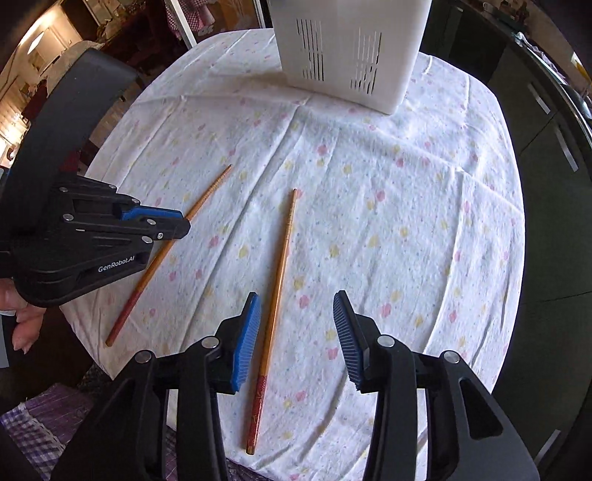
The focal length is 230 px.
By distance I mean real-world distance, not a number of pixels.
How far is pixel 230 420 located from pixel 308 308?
0.389 feet

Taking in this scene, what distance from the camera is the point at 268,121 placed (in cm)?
20.9

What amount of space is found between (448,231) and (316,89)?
0.660 ft

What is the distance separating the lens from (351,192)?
0.180 m

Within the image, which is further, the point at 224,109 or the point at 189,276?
the point at 224,109

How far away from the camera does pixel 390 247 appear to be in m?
0.165

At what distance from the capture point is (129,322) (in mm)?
171

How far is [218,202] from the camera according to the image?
191 millimetres

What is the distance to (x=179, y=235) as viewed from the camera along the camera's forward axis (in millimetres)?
177

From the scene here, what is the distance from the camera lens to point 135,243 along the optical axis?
0.343ft

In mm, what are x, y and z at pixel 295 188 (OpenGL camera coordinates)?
(1, 46, -184)

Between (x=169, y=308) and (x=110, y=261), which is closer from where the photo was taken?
(x=110, y=261)

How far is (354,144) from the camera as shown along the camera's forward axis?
191mm

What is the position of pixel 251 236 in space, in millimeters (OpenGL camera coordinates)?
(-34, 6, -179)

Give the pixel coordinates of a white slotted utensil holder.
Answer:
(347,48)

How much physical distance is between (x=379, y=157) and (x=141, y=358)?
219mm

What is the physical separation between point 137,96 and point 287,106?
2437 mm

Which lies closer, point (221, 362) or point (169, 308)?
point (221, 362)
